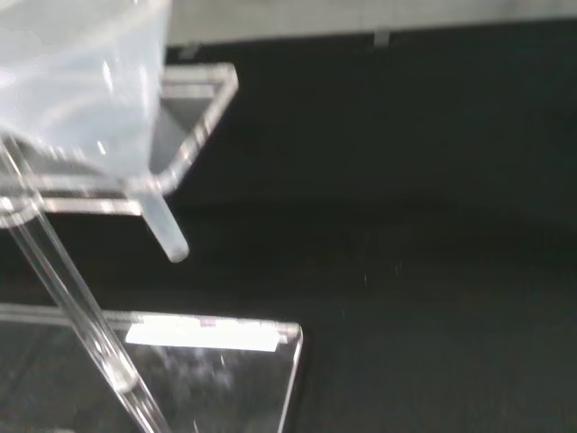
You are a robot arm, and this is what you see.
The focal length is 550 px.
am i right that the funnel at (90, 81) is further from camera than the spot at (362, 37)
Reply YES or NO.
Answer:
NO
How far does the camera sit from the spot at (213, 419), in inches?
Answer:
approximately 11.9 inches
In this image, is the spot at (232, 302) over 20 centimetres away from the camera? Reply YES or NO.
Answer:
YES
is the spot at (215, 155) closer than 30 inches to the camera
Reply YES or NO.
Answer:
YES
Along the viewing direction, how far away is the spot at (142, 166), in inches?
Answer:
approximately 6.8 inches
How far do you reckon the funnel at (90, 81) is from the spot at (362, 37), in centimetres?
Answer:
approximately 57.1 centimetres
